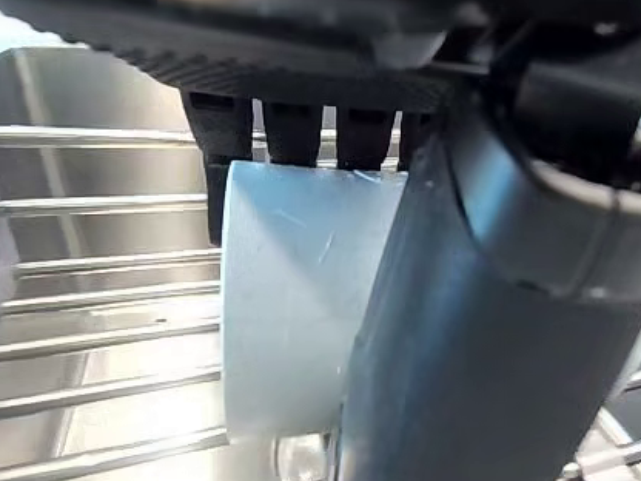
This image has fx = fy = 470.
(1) Looking at this photo, would you say the point at column 265, row 346 is nearer to the camera than the point at column 483, row 469? Return a boolean.
Solution: False
(2) Looking at this photo, would you say the point at column 601, row 37 is nearer to the camera than the point at column 433, row 455? Return a boolean.
Solution: True
(3) Looking at this photo, would you say the point at column 341, row 261 is nearer to the camera than the point at column 442, row 130? Return a boolean.
Solution: False
(4) The point at column 483, row 469 is how far from the point at column 442, row 130?
Solution: 2 inches.
